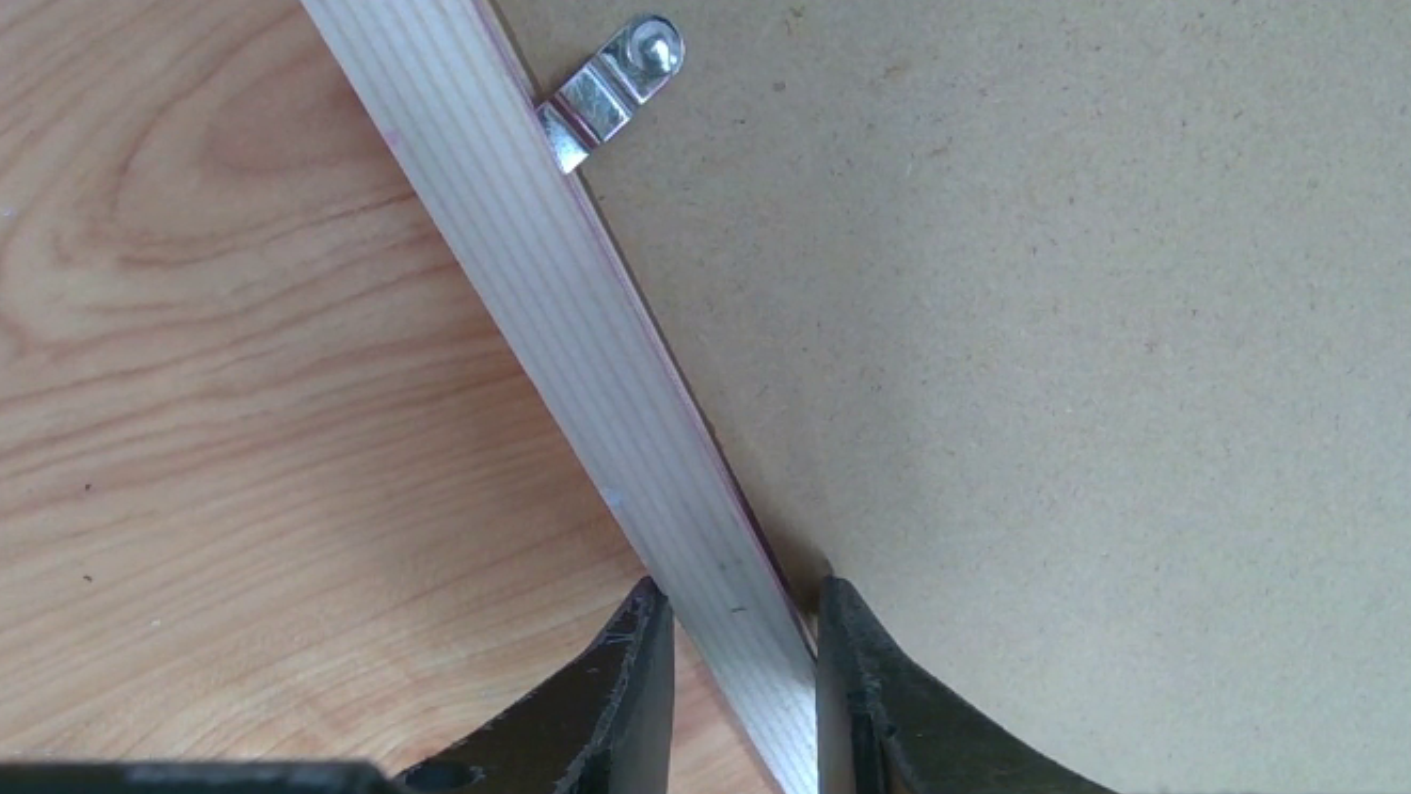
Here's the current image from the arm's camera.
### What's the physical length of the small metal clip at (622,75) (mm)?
approximately 20 mm

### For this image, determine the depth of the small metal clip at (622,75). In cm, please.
approximately 11.0 cm

